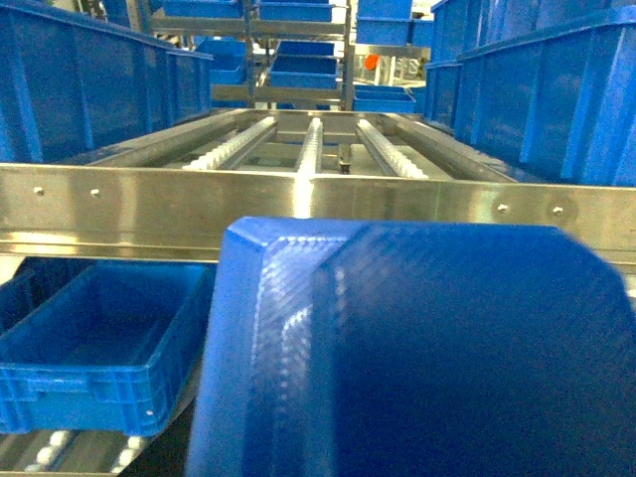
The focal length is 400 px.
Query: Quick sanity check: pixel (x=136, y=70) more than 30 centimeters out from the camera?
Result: Yep.
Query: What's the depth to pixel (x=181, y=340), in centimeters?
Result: 84.4 centimeters.
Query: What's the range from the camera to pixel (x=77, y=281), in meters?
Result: 0.964 meters.
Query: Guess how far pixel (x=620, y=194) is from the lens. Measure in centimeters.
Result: 37.6 centimeters.
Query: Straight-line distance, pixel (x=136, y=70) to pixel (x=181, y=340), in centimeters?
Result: 52.3 centimeters.
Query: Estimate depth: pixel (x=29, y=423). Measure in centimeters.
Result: 73.4 centimeters.
